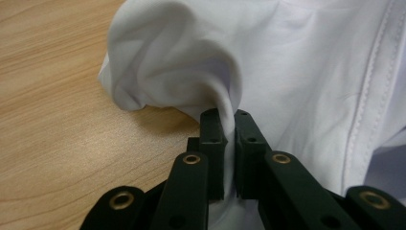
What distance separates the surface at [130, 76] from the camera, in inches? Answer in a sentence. Relative to the camera, the surface at [130, 76] sits at a depth of 3.6 inches.
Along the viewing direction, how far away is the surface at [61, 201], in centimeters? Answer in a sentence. Along the camera's viewing axis, the surface at [61, 201] is 10.2 centimeters out.
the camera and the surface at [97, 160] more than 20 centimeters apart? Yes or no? no
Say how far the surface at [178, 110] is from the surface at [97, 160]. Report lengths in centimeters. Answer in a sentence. The 3D distance between the surface at [178, 110] and the surface at [97, 160] comes to 5.1 centimeters.
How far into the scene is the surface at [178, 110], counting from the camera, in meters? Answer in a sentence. The surface at [178, 110] is at a depth of 0.107 meters.
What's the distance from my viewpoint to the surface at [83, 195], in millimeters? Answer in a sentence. The z-distance from the camera to the surface at [83, 195] is 103 millimeters.
